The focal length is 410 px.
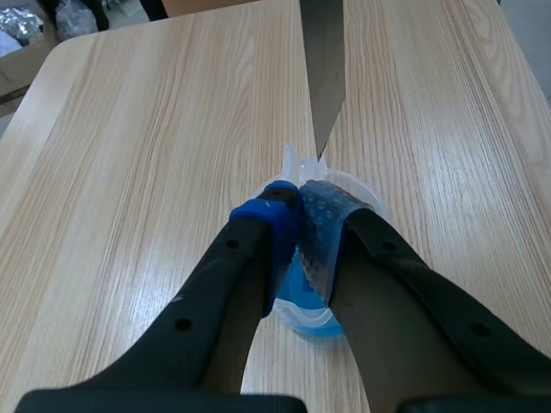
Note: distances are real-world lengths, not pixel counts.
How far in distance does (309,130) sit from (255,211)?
0.311m

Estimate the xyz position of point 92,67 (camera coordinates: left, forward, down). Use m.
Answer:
(0.252, 0.554, -0.191)

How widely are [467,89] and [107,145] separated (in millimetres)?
377

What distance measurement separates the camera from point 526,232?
0.997 ft

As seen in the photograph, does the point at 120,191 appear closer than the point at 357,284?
No

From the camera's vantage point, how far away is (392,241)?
0.306 feet

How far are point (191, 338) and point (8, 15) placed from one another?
7.331ft

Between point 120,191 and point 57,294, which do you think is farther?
point 120,191

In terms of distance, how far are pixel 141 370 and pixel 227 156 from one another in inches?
13.98

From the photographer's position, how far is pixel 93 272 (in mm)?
355

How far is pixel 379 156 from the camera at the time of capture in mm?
369

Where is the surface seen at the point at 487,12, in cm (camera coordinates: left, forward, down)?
(-23.3, 45.7, -21.4)

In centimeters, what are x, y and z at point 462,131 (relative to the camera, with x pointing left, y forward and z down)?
(-16.5, 36.9, -6.6)

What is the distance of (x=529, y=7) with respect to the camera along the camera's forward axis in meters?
1.556

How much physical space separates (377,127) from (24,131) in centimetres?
42.4

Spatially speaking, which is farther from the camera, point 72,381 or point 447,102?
point 447,102

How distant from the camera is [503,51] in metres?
0.416

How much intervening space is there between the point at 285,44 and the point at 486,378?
1.604ft

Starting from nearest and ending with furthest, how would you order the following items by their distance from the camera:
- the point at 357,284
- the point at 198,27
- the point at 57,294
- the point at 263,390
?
the point at 357,284 < the point at 263,390 < the point at 57,294 < the point at 198,27

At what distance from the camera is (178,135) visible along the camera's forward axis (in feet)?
1.437

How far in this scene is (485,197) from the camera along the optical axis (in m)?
0.326

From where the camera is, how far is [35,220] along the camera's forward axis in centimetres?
40.6

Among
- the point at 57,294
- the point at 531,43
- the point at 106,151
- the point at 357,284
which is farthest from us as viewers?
the point at 531,43
